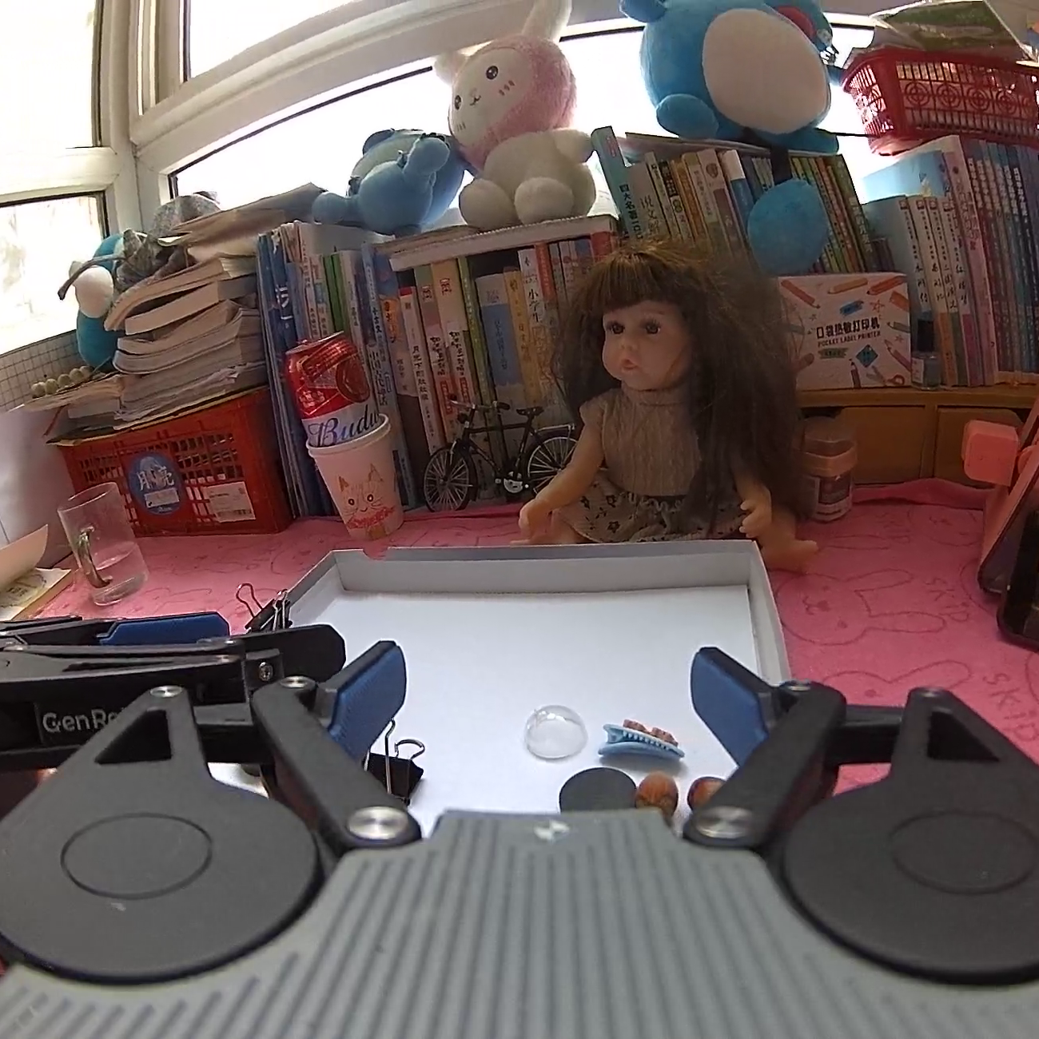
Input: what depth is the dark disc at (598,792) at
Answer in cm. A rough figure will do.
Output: 23cm
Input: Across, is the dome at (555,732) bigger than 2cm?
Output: yep
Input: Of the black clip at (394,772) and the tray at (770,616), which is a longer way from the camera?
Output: the tray
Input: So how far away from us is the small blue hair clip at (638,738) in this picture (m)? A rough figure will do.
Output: 0.25m
